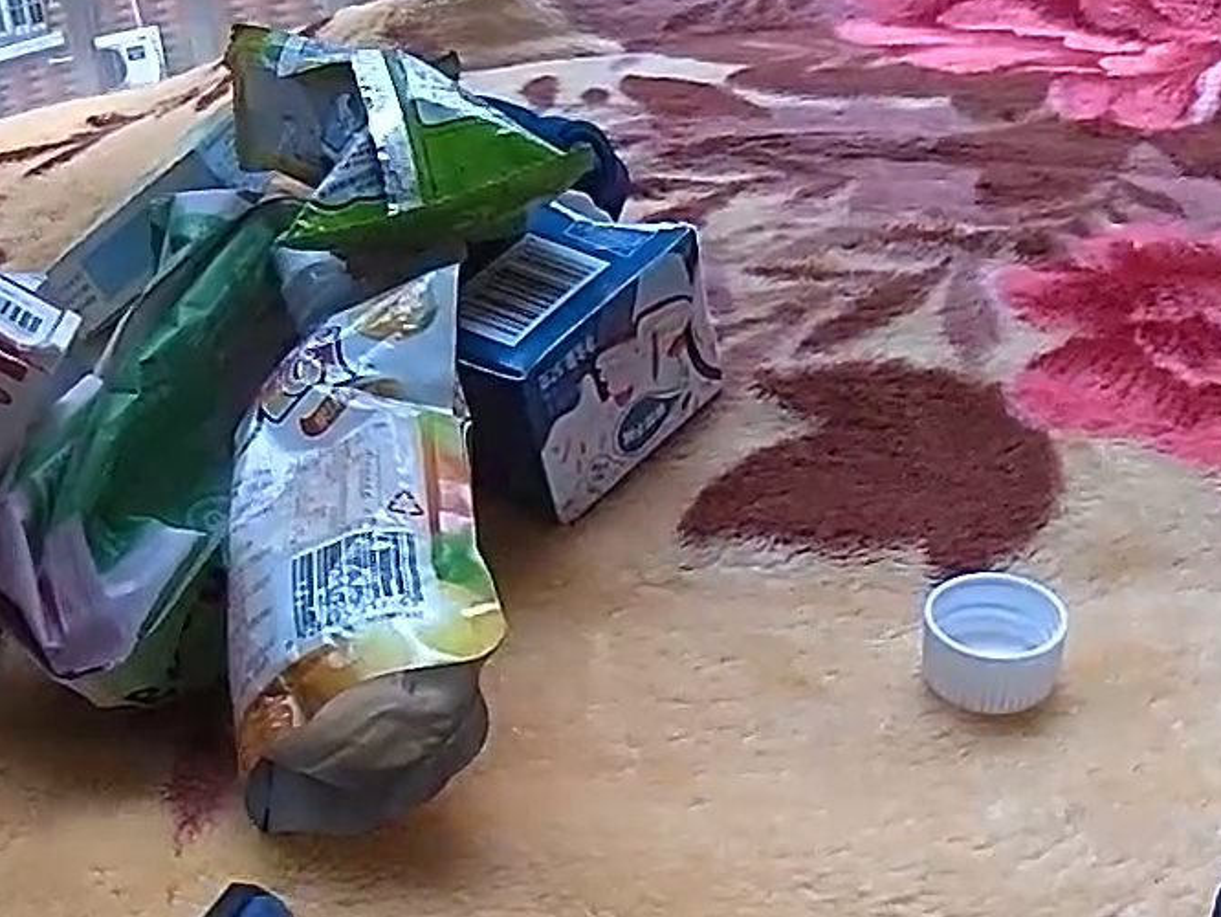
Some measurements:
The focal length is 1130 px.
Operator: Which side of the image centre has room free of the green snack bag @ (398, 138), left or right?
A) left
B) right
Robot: B
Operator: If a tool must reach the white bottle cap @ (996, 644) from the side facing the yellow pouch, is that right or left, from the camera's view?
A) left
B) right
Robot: A
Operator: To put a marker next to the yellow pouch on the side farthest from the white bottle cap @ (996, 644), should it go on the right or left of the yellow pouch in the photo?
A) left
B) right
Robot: A
